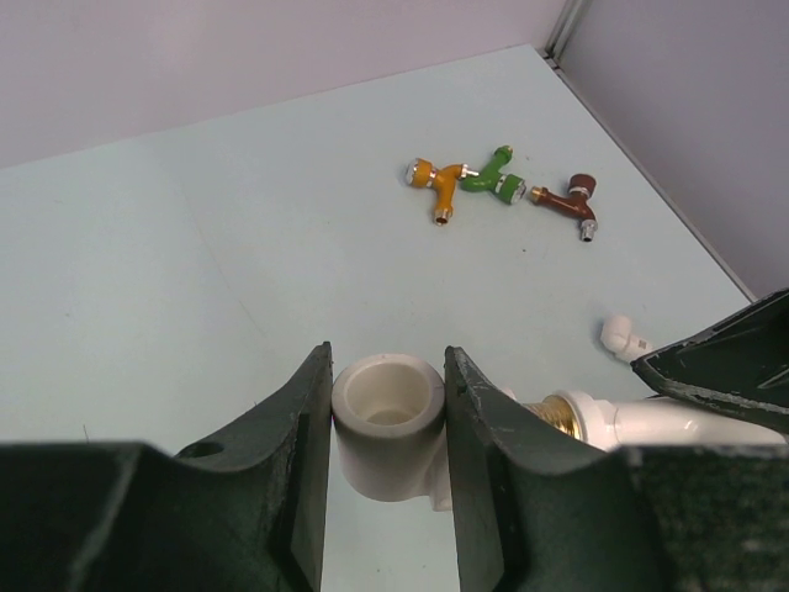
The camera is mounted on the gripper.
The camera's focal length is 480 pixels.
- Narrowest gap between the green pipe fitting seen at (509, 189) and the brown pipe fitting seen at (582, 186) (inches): 0.4 inches
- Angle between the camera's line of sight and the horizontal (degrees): 62°
